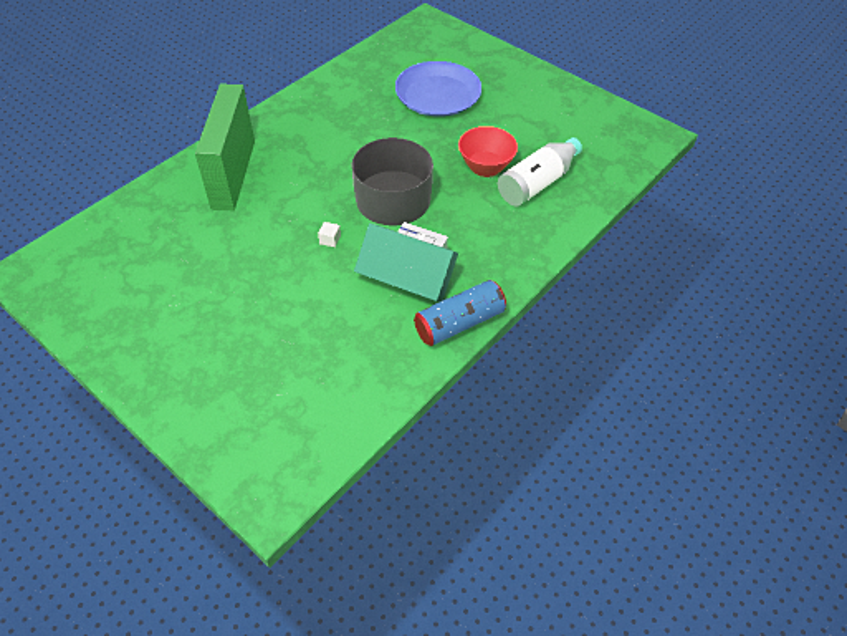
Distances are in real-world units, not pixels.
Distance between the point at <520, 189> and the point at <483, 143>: 16 cm
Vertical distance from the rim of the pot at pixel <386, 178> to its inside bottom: 7 cm
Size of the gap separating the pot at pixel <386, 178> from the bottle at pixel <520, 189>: 11 cm
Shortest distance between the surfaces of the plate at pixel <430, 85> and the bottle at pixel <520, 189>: 18 cm
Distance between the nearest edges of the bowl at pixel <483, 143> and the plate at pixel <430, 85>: 9 cm
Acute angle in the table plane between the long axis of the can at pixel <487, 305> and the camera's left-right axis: 31°
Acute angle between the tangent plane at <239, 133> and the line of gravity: 0°
